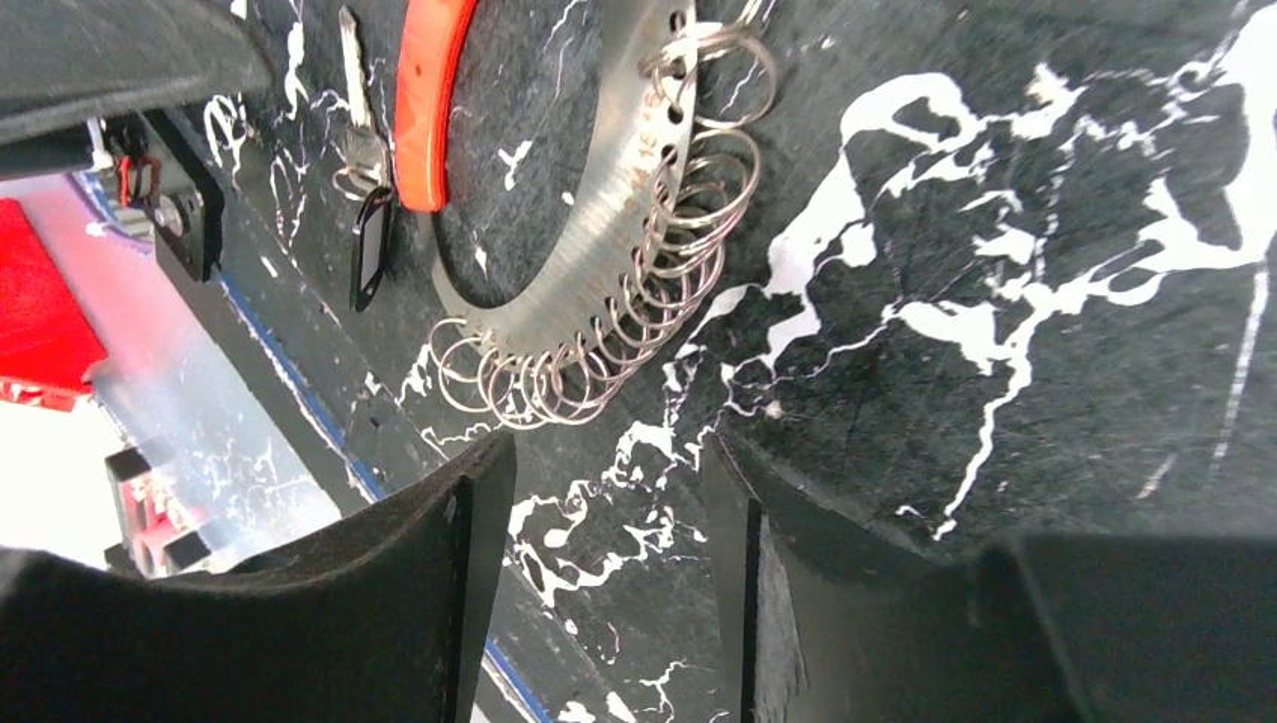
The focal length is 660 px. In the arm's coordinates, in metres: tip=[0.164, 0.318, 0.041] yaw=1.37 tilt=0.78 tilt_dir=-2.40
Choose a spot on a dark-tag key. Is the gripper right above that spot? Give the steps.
Dark-tag key: pixel (369, 249)
Going straight down, the gripper lands at: (672, 400)
Offset right in the picture ≈ -0.112 m
Offset up in the picture ≈ 0.024 m
Picture right, in the arm's axes = (cos(yaw), sin(yaw)) = (cos(1.37), sin(1.37)) = (0.199, 0.980)
Picture up, in the arm's axes = (-sin(yaw), cos(yaw)) = (-0.980, 0.199)
Move = offset right × picture right + offset up × picture up = -0.112 × (0.199, 0.980) + 0.024 × (-0.980, 0.199) = (-0.046, -0.105) m
Target = tip + move = (0.164, 0.318) + (-0.046, -0.105) = (0.118, 0.213) m
Distance to move = √((-0.046)² + (-0.105)²) = 0.115 m
Lined up (within 0.02 m)? 0.115 ≥ 0.02, so no
